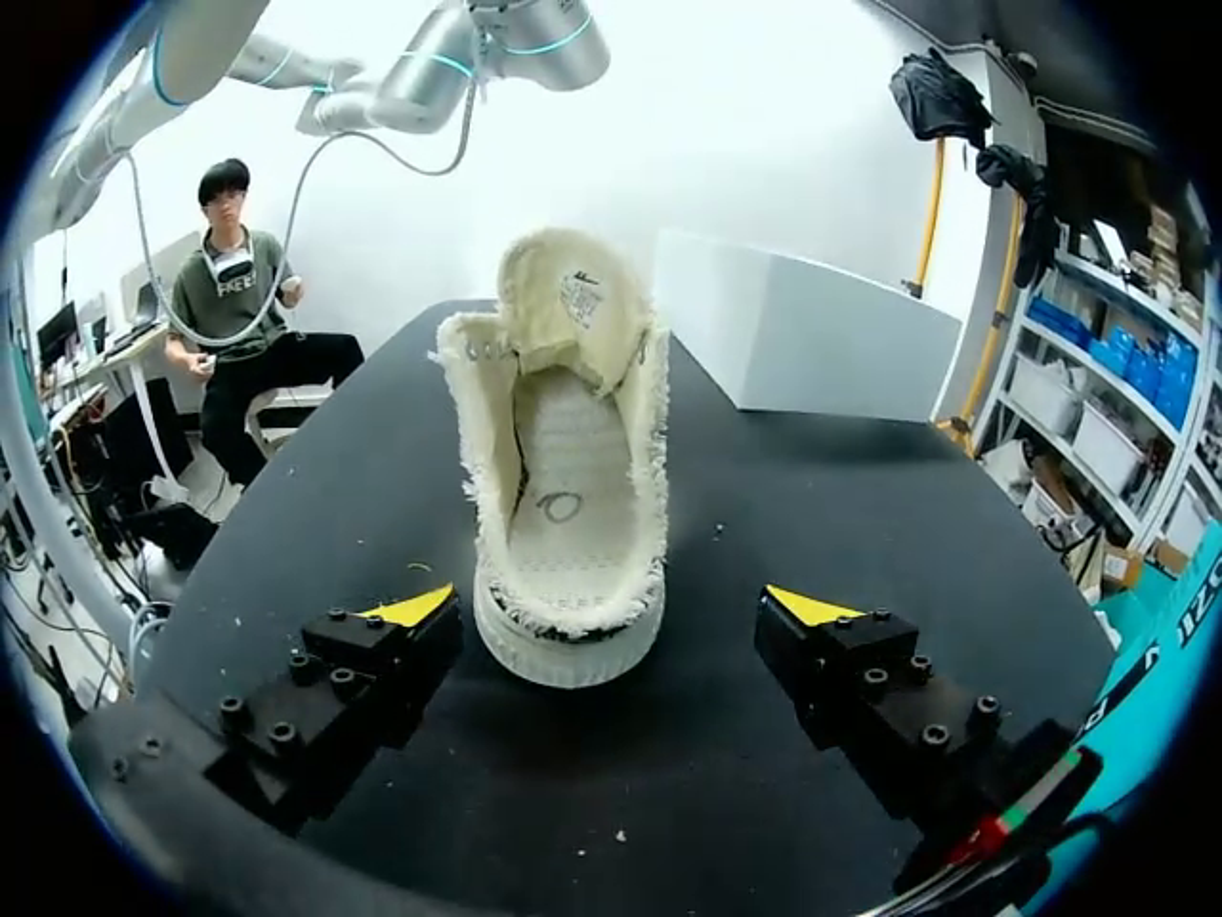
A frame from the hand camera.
(1) Reading the photo row by row from the top, which of the insole located at (569, 530) or the white sneaker located at (554, 373) would you reach first?
[A] the white sneaker
[B] the insole
Solution: [A] the white sneaker
(2) Which is nearer to bumping into the bottom border of the picture: the white sneaker located at (554, 373) or the insole located at (569, 530)?
[A] the insole
[B] the white sneaker
Solution: [A] the insole
